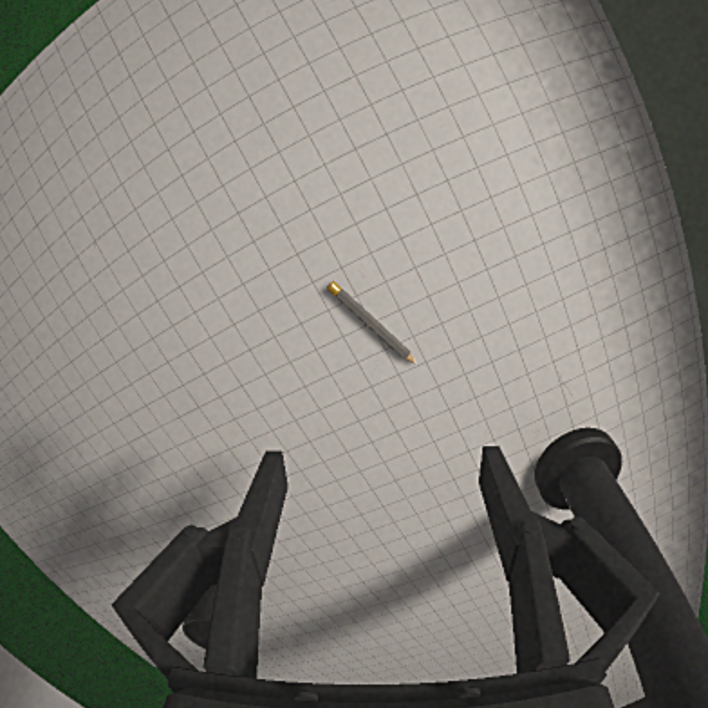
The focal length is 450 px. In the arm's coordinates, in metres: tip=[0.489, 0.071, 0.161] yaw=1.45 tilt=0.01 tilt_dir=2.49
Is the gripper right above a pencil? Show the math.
Pencil: at (371, 322)
Where the gripper would land: (378, 312)
Offset right in the image: about -0.006 m
Offset up in the image: about -0.005 m
Image right, in the arm's axes = (cos(yaw), sin(yaw)) = (cos(1.45), sin(1.45)) = (0.121, 0.993)
Image up, in the arm's axes = (-sin(yaw), cos(yaw)) = (-0.993, 0.121)
Move = offset right * image right + offset up * image up = -0.006 * (0.121, 0.993) + (-0.005) * (-0.993, 0.121) = (0.004, -0.007) m
Target = tip + move = (0.489, 0.071) + (0.004, -0.007) = (0.493, 0.064) m
Length of the move = sqrt(0.004^2 + (-0.007)^2) = 0.008 m
Lined up (within 0.02 m)? 0.008 < 0.02, so yes
